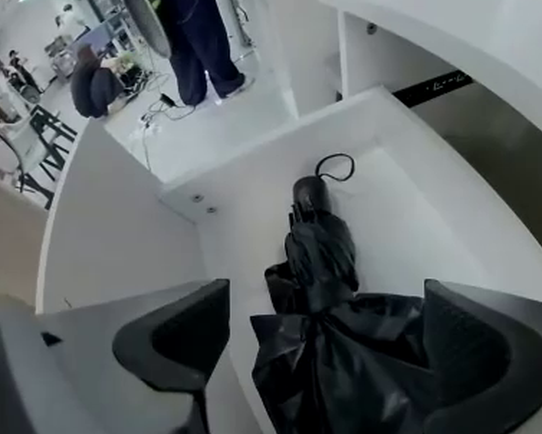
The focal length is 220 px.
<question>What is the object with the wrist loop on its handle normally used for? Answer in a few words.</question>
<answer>Keeping off the rain</answer>
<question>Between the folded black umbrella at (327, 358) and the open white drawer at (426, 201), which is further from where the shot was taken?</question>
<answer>The open white drawer.</answer>
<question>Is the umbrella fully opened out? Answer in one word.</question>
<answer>No</answer>
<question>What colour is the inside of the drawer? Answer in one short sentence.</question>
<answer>The inside of the drawer is white.</answer>
